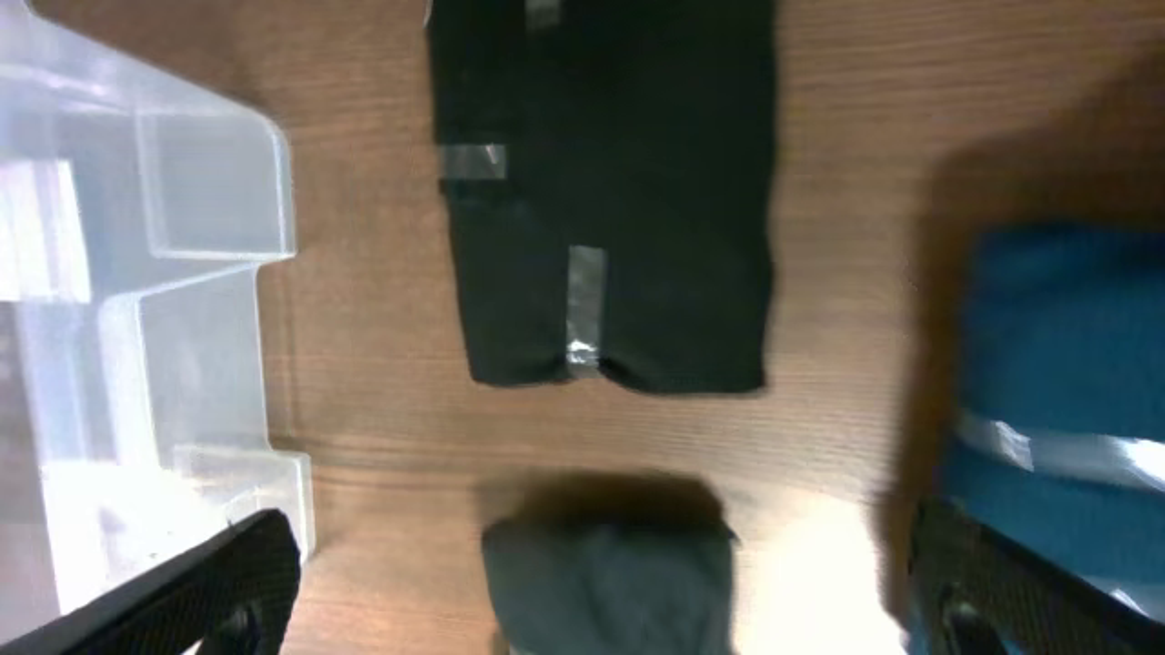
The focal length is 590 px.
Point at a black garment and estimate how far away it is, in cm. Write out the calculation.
Position in the image: (621, 93)
Opposite edges: (446, 196), (767, 196)
Size in the image = 767 - 446 = 321 px
Real size ≈ 12.5 cm
Distance from the camera = focal length × real size / size in the image = 590 × 12.5 / 321 = 23.0 cm
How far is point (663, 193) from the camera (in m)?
0.22
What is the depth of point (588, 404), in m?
0.28
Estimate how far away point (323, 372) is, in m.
0.30
